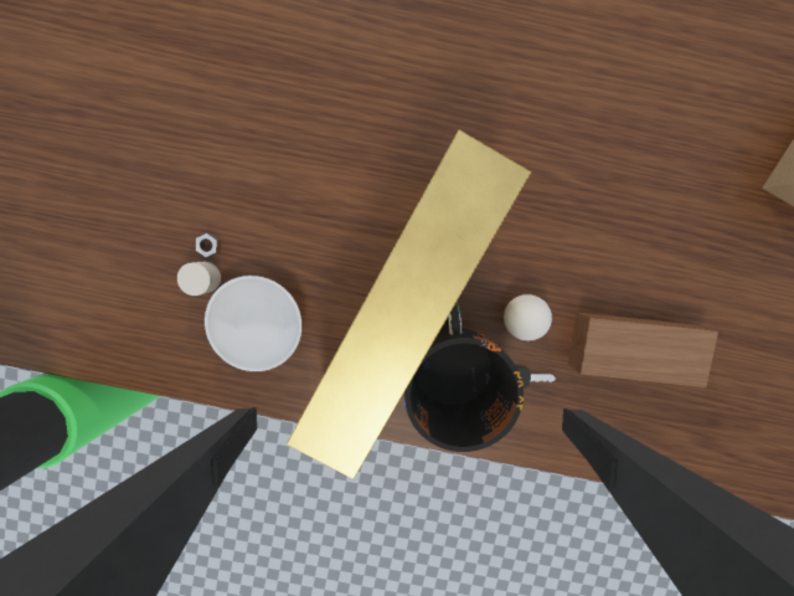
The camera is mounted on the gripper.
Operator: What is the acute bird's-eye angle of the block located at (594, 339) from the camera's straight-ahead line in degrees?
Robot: 88 degrees
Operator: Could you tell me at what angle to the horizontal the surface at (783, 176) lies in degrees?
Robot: 90 degrees
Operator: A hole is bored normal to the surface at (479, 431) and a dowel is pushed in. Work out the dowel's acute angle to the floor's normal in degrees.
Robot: 88 degrees
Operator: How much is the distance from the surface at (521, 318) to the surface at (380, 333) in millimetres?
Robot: 159mm
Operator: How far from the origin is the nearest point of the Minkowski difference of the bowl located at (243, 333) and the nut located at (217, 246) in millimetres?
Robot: 35mm
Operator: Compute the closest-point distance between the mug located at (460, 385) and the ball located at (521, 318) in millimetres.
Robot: 19mm
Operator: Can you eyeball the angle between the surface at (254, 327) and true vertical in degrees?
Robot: 90 degrees
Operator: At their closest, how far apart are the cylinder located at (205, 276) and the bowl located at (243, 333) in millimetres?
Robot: 8mm
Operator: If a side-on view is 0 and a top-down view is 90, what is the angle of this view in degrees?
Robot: 82 degrees
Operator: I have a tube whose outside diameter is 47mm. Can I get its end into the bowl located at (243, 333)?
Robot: yes
